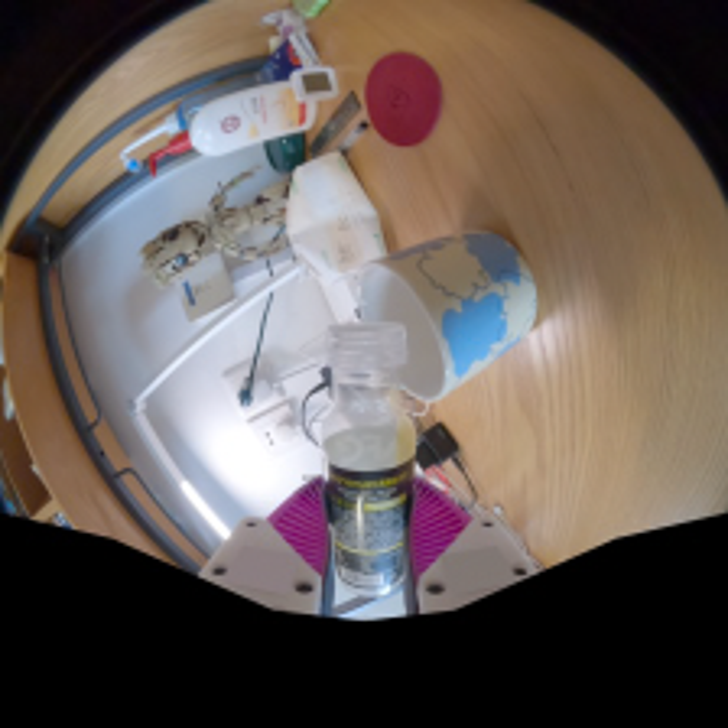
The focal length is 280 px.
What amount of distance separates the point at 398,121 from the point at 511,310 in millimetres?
165

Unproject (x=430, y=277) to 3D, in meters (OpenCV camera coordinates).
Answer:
(0.029, -0.038, 0.120)

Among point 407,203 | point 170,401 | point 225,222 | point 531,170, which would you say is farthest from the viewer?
point 170,401

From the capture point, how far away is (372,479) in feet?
0.336

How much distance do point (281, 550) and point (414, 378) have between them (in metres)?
0.115

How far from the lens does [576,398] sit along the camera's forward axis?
0.486 feet

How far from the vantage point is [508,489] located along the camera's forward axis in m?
0.275

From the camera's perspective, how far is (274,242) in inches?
13.54

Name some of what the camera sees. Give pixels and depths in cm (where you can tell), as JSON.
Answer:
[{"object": "blue-and-white container", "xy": [482, 303], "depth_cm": 12.4}, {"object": "clear water bottle", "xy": [368, 482]}, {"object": "tipped clear cup", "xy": [368, 326]}, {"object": "wooden tabletop", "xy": [602, 359], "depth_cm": 11.9}]

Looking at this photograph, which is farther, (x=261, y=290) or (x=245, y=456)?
(x=245, y=456)

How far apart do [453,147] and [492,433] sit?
25.7 cm

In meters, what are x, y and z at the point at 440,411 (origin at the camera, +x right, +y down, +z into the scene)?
(0.095, 0.062, 0.351)

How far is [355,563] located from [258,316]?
41.9 centimetres

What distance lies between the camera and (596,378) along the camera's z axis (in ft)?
0.419

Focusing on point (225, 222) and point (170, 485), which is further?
point (170, 485)

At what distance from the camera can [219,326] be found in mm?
359

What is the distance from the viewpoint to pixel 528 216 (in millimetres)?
123

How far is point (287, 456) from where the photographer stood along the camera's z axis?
50.2 centimetres
